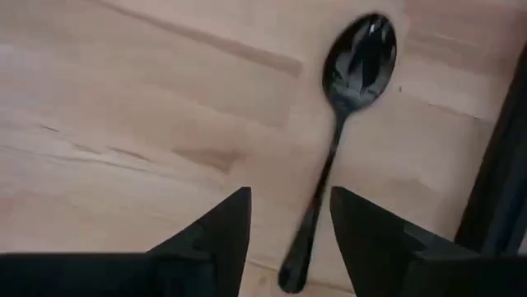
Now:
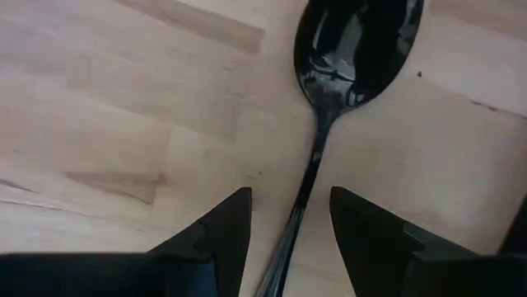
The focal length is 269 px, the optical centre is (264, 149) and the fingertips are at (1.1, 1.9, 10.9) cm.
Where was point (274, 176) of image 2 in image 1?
[309, 154]
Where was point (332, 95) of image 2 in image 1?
[346, 99]
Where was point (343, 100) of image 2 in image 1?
[353, 103]
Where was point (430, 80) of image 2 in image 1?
[408, 92]
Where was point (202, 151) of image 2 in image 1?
[263, 136]
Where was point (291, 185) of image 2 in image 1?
[319, 162]
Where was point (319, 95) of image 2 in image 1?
[337, 100]
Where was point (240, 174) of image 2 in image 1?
[287, 153]
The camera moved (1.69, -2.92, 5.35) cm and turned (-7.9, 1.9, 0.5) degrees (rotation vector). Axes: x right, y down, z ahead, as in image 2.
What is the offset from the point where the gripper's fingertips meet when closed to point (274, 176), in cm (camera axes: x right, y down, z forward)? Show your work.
In image 1: (309, 154)
Lens distortion: small
With the camera's turn undone = (309, 154) rotated by (7.9, -1.9, -0.5) degrees = (300, 116)
Shift in y = 116 - 176 = -60 px
Pixels from centre = 116 - 149 = -33 px
Depth = (focal length * move down - pixels from centre * move ahead) / shift = (269 * (-2.92) - (-33) * 5.35) / (-60) = (-785.48 - (-176.55)) / (-60) = -608.93 / (-60) = 10.1 cm
Right of the camera = (x - centre x) * depth / focal length = (274 - 264) * 10.1 / 269 = 0.4 cm
Down from the camera = (y - centre y) * depth / focal length = (176 - 149) * 10.1 / 269 = 1.0 cm
Offset = (right, down, depth) - fingertips = (0.4, 1.0, 10.1) - (1.1, 1.9, 10.9) = (-0.7, -0.9, -0.8) cm
Between the fingers? maybe
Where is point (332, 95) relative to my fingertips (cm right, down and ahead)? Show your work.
In image 1: (346, 99)
Lens distortion: small
With the camera's turn undone = (346, 99) rotated by (7.9, -1.9, -0.5) degrees = (338, 59)
Shift in y = 59 - 95 = -36 px
Pixels from centre = 59 - 149 = -90 px
Depth = (focal length * move down - pixels from centre * move ahead) / shift = (269 * (-2.92) - (-90) * 5.35) / (-36) = (-785.48 - (-481.5)) / (-36) = -303.98 / (-36) = 8.4 cm
Right of the camera = (x - centre x) * depth / focal length = (332 - 264) * 8.4 / 269 = 2.1 cm
Down from the camera = (y - centre y) * depth / focal length = (95 - 149) * 8.4 / 269 = -1.7 cm
Offset = (right, down, depth) - fingertips = (2.1, -1.7, 8.4) - (1.1, 1.9, 10.9) = (1.0, -3.6, -2.5) cm
Between the fingers? no
